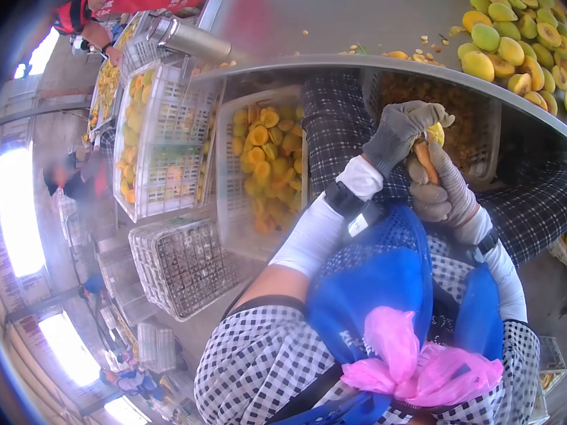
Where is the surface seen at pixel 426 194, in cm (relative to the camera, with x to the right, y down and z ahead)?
(18.3, -2.5, 23.7)

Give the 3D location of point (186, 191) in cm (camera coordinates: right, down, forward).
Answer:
(-37.4, -7.9, 77.4)

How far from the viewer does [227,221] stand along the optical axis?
2.563 ft

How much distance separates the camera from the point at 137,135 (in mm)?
620

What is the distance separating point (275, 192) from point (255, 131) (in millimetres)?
234

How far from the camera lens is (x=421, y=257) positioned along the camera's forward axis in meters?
0.203

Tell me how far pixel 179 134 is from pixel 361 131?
1.899 ft

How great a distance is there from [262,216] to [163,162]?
437mm

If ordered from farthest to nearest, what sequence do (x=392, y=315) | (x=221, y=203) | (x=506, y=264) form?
(x=221, y=203), (x=506, y=264), (x=392, y=315)

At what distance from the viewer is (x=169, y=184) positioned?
2.267ft

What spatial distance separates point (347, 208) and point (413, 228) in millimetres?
98

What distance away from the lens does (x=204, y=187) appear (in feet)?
2.625

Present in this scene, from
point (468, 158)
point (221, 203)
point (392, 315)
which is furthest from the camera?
point (221, 203)

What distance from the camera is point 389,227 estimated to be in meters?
0.231

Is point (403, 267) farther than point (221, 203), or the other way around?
point (221, 203)

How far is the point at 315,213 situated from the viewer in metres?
0.317

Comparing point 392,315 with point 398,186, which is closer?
point 392,315

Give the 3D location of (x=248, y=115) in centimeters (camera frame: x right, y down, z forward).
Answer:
(-12.9, -33.9, 70.2)

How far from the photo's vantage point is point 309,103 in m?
0.382

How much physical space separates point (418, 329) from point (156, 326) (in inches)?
94.69

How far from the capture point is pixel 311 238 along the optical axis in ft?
1.034

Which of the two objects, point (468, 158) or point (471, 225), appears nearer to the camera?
point (471, 225)

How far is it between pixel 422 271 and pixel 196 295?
31.75 inches
